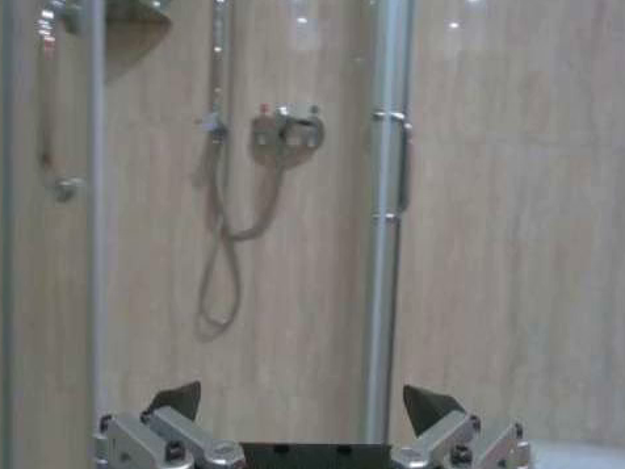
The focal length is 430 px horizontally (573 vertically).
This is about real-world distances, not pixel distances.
The estimated distance from pixel [176, 199] to pixel [204, 58] is 0.32 m.
Looking through the camera, pixel [176, 199] is about 1.28 m away.
Pixel [515, 377] is at a depth of 1.26 m.
